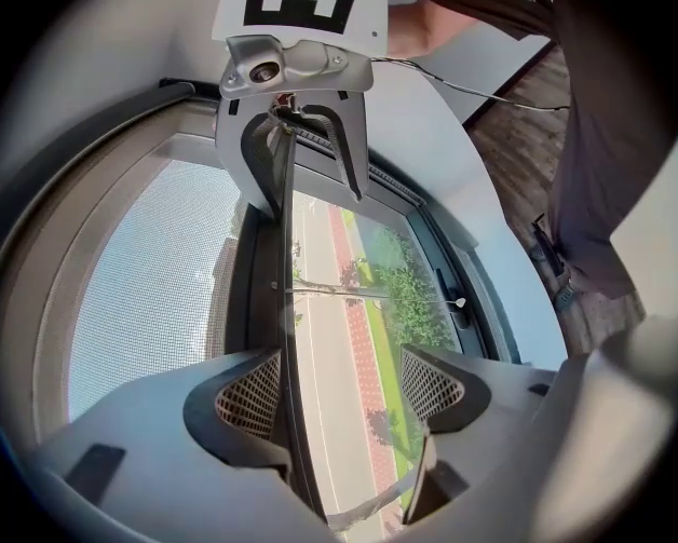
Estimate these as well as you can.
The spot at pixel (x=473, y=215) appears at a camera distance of 699 mm.
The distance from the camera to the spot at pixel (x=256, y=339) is 79 mm.
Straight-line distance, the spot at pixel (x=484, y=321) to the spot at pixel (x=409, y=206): 455 mm.
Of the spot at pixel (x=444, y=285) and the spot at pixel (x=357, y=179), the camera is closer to the spot at pixel (x=357, y=179).
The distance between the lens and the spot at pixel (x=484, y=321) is 359 mm.
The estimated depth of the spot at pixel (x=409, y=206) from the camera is 560 mm.
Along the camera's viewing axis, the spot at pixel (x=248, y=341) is 77 mm out.
